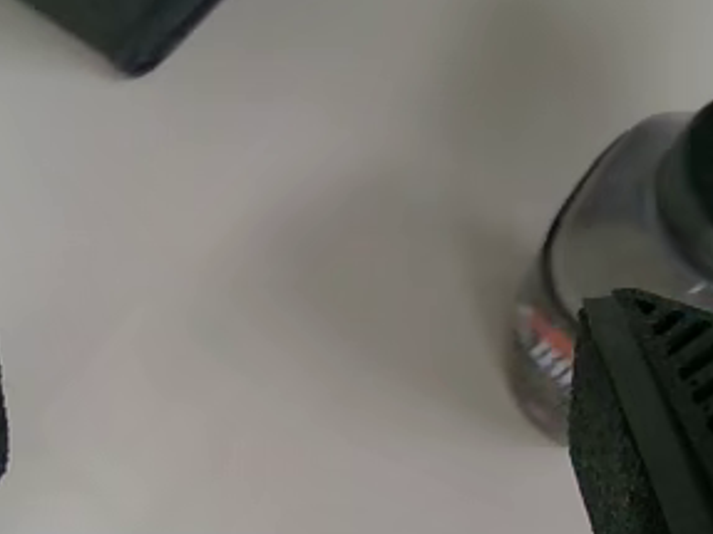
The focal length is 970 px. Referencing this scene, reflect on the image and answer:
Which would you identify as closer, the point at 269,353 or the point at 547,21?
the point at 269,353

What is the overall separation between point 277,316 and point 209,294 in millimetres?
26

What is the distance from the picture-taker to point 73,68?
0.38m

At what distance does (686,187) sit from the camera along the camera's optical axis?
203 mm

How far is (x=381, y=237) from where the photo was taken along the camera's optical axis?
0.36m

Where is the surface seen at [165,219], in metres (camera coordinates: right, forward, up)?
(-0.071, 0.357, 0.018)

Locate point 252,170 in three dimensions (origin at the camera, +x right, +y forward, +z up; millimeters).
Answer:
(-39, 364, 37)

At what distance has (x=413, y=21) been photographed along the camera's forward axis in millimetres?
385

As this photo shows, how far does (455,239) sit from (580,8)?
113 millimetres

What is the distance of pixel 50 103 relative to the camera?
371mm

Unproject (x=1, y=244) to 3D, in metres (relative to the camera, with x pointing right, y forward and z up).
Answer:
(-0.130, 0.353, 0.008)

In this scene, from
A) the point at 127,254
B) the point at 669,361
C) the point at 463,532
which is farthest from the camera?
the point at 127,254

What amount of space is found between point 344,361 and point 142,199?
96mm

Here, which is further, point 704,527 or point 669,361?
point 669,361

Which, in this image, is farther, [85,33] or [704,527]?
[85,33]

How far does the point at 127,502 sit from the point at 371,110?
16.8cm

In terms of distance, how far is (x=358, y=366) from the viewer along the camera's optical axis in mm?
342

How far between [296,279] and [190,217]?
1.82 inches

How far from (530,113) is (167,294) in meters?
0.15

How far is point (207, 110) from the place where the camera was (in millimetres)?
371

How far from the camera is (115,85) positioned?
0.37m

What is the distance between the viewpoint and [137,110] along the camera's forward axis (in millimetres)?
370

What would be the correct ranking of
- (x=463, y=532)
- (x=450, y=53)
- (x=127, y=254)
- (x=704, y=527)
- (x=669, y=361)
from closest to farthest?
(x=704, y=527) → (x=669, y=361) → (x=463, y=532) → (x=127, y=254) → (x=450, y=53)
